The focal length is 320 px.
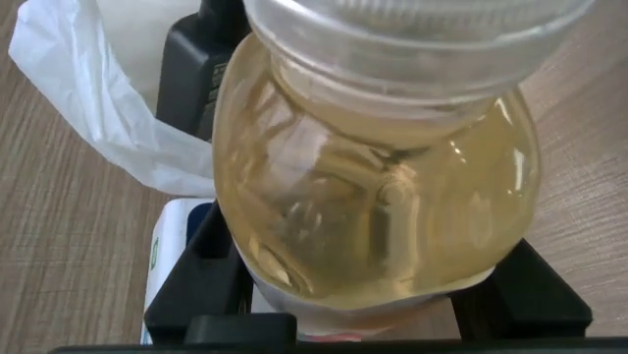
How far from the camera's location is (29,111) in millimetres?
216

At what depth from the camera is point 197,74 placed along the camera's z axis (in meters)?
0.199

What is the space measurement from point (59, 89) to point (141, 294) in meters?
0.137

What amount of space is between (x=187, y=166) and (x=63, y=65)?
9.9 centimetres

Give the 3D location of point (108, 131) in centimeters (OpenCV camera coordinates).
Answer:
(-11.0, -2.4, 17.2)

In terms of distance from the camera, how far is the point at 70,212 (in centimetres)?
19.7

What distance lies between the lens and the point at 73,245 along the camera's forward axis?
18.9 cm

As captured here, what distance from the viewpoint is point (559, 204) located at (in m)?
0.271

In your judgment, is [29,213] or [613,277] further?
[613,277]

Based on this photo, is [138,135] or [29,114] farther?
[29,114]

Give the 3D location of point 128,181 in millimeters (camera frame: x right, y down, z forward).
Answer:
(-130, 4, 224)

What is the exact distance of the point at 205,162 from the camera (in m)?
0.186

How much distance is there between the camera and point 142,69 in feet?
0.793

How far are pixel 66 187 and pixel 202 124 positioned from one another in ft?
0.309

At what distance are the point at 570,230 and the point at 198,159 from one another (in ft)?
0.971

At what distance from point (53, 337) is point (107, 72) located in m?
0.142

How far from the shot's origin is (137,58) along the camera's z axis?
0.238 metres

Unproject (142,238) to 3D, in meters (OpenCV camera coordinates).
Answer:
(-0.112, 0.041, 0.209)

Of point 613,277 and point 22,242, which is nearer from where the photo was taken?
point 22,242

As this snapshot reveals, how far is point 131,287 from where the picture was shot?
7.57 inches
